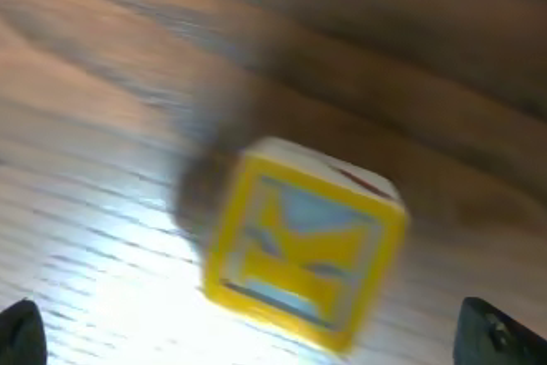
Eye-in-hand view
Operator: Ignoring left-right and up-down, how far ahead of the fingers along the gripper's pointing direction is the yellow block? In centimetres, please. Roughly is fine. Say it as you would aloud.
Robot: one centimetre
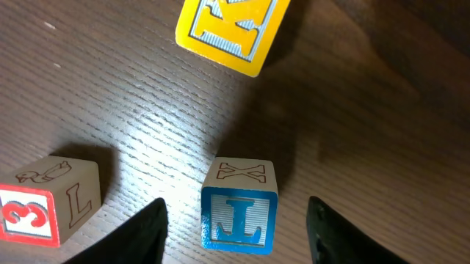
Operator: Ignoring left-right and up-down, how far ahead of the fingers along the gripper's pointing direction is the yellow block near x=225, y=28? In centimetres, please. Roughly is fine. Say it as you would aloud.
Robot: one centimetre
